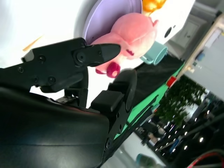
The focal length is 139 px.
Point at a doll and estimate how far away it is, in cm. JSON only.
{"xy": [134, 31], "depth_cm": 29.8}
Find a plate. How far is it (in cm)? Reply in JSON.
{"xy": [109, 14], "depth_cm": 31.7}
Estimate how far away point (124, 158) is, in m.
1.53
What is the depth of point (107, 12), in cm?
31.0
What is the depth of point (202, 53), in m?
1.93
